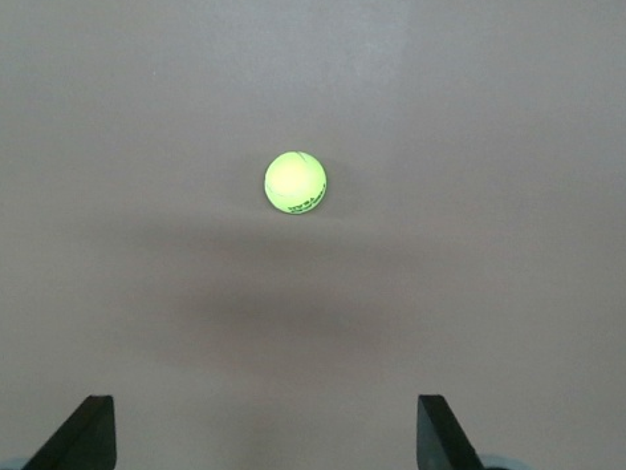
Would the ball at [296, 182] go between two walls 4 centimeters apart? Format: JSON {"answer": false}
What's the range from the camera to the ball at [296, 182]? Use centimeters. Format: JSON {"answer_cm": 53.4}
